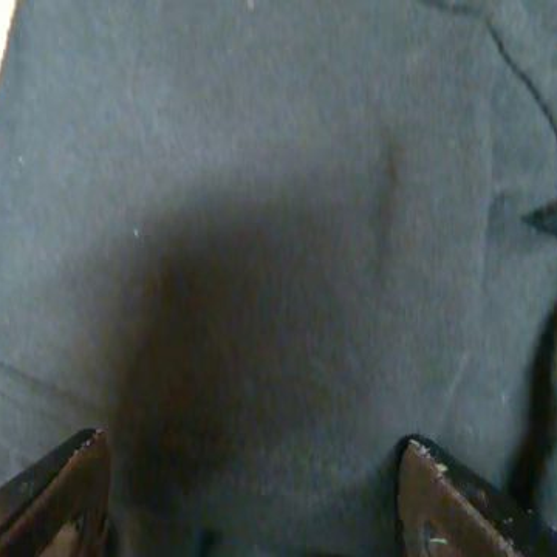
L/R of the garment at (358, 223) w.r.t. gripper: right
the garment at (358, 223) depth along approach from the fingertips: 2.3 cm
